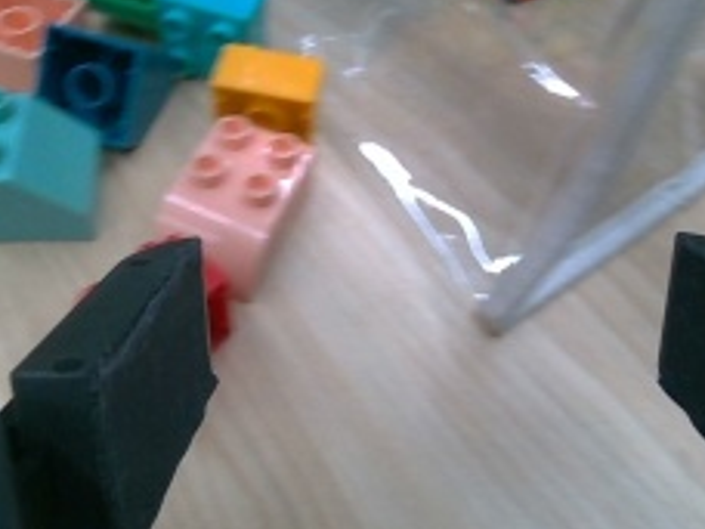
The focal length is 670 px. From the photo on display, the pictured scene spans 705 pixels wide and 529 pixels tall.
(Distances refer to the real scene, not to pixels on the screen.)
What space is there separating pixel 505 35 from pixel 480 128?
0.057 m

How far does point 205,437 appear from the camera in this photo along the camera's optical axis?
0.176 m

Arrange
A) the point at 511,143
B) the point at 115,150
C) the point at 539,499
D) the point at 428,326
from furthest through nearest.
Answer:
the point at 511,143 → the point at 115,150 → the point at 428,326 → the point at 539,499

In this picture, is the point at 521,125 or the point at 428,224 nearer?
the point at 428,224

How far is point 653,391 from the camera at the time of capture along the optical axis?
196mm

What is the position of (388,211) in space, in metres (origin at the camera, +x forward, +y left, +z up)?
(0.220, -0.012, 0.017)

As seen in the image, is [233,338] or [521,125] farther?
[521,125]

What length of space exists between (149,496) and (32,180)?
0.432ft

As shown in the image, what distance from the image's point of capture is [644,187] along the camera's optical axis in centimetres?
23.7

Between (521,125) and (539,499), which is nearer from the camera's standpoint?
(539,499)

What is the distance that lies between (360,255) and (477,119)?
77 mm

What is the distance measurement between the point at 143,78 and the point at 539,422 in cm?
15.6

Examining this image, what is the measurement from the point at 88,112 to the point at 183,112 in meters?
0.031

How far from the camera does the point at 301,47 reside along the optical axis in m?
0.256

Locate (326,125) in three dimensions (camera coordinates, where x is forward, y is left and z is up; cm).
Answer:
(23.7, 0.9, 4.9)

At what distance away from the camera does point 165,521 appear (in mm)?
164

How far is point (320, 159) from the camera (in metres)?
0.229

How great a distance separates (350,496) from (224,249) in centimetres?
7.4

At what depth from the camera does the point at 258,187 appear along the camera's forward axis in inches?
7.57

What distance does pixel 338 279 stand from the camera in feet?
0.671

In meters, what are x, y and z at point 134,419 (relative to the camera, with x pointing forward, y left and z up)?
(0.072, 0.023, -0.016)

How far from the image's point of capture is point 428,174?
0.230 m

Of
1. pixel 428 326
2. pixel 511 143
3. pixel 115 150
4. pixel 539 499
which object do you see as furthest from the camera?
pixel 511 143
